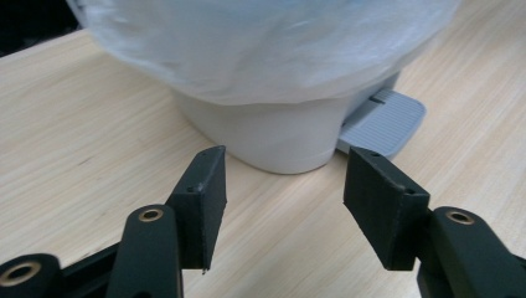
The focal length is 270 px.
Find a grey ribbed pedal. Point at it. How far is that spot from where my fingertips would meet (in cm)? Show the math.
Where the fingertips would meet: at (287, 164), depth ≈ 11.2 cm
Grey ribbed pedal: at (378, 127), depth ≈ 18.1 cm
Ahead = object depth − fingertip depth = 18.1 − 11.2 = 6.9 cm
Right of the fingertips ≈ 6.9 cm
Down from the fingertips ≈ -2.1 cm
Total distance = √(ahead² + right² + down²) = √(6.9² + 6.9² + (-2.1)²) = 10.0 cm
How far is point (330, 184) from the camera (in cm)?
19.0
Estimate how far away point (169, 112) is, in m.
0.252
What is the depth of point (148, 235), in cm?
6.1
